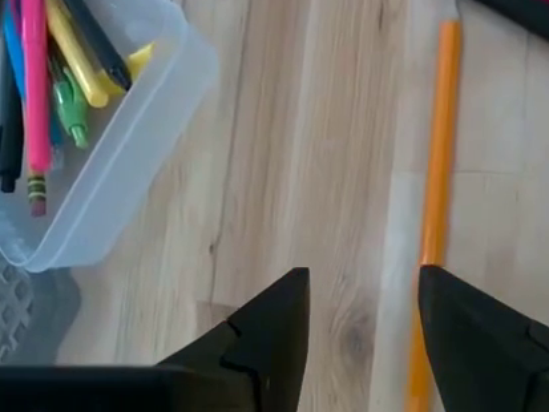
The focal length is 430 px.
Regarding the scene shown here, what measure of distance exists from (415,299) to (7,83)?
0.831 feet

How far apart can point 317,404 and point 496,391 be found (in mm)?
107

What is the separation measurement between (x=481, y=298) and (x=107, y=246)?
0.183 meters

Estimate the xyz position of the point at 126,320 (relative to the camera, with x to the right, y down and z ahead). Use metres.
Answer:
(-0.070, 0.056, 0.217)

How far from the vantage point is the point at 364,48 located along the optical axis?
0.557ft

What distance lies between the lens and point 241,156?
0.639ft

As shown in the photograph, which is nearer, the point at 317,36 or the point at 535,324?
the point at 535,324

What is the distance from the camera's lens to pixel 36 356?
0.241m

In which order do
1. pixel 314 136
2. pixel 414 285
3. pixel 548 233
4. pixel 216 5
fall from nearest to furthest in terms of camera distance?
pixel 548 233 < pixel 414 285 < pixel 314 136 < pixel 216 5

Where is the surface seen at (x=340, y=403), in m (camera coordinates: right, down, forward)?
(0.024, 0.072, 0.153)

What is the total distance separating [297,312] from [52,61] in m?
0.225

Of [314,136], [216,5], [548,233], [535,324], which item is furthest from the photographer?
[216,5]

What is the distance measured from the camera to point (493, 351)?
6.3 centimetres

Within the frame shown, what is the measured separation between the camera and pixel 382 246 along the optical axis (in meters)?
0.153

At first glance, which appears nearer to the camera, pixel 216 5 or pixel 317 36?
pixel 317 36

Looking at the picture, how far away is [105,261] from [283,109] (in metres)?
0.122

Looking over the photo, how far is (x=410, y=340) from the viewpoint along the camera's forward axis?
0.143 m

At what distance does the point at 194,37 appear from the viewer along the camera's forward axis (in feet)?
0.616

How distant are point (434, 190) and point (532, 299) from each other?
4.7 cm

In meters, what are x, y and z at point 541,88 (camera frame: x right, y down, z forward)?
(0.088, -0.039, 0.132)

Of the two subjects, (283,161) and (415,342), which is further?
(283,161)

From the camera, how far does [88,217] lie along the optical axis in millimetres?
196

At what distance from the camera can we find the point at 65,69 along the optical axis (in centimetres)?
24.0
